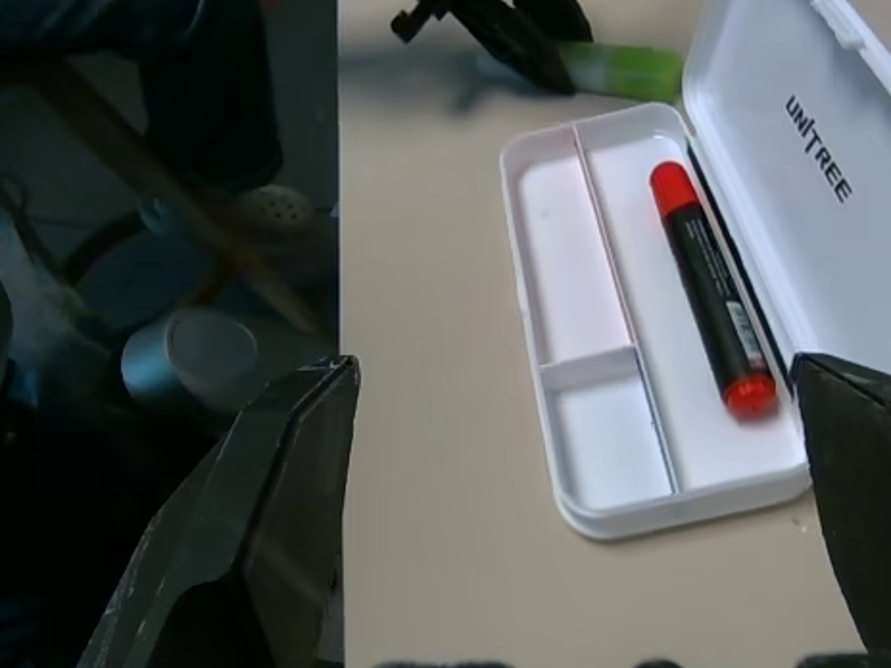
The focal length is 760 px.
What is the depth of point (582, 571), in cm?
24.4
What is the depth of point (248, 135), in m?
0.929
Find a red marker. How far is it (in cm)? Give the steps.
Position in the image: (732, 348)
Endpoints: (687, 299), (734, 281)
Apparent size = sqrt((734 - 687)^2 + (299 - 281)^2) = 50 px
Actual size ≈ 1.8 cm
Depth = focal length * actual size / apparent size = 760 * 1.8 / 50 = 27.4 cm
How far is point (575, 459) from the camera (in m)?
0.268
